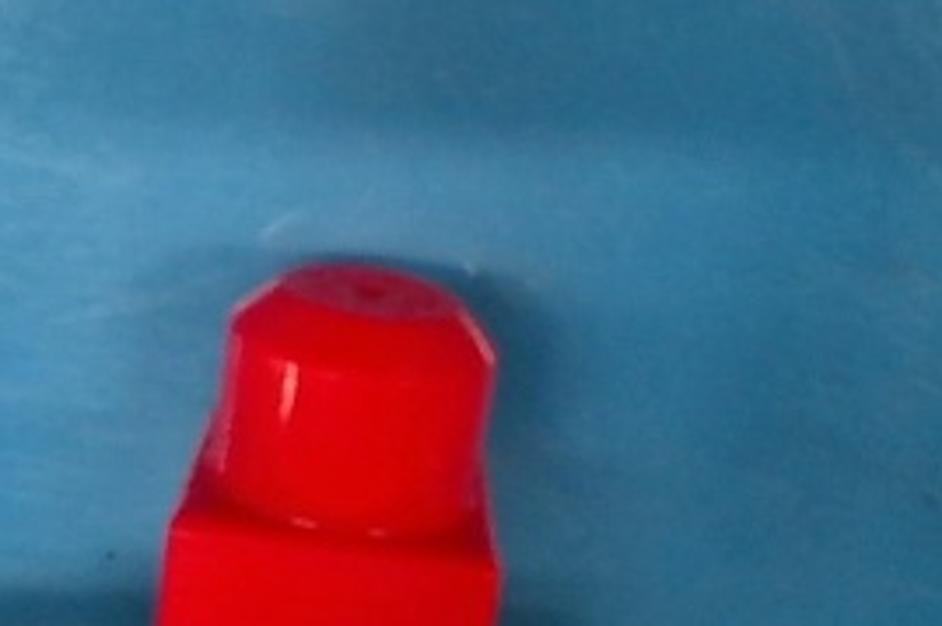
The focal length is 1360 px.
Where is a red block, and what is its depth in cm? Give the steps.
Pixel: (334, 571)
Edge pixels: (170, 552), (495, 599)
Span in the image = √((495 − 170)² + (599 − 552)²) = 328 px
Real span ≈ 3.0 cm
Depth = focal length × real span ÷ span in the image = 1360 × 3.0 ÷ 328 = 12.4 cm
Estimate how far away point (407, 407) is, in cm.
12.2
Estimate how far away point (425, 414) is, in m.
0.122
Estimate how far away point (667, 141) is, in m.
0.142
